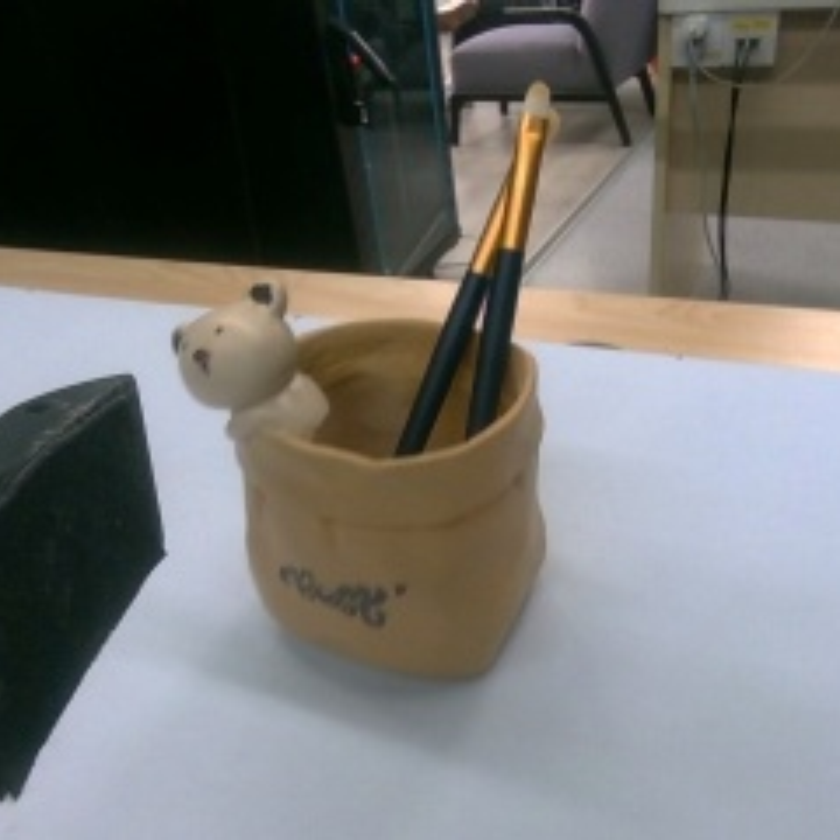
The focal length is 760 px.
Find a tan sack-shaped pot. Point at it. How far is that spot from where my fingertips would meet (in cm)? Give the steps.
Where the fingertips would meet: at (538, 478), depth ~ 11.2 cm
Tan sack-shaped pot: at (393, 540), depth ~ 17.9 cm
Forward = object depth - fingertip depth = 17.9 - 11.2 = 6.7 cm
Right of the fingertips ~ -2.9 cm
Down from the fingertips ~ 2.0 cm
Distance = sqrt(forward**2 + right**2 + down**2) = sqrt(6.7**2 + (-2.9)**2 + 2.0**2) = 7.6 cm
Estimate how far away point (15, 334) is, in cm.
43.2
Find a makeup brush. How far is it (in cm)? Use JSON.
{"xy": [537, 117], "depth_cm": 19.9}
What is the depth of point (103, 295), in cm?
50.9
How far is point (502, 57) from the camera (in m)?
3.004
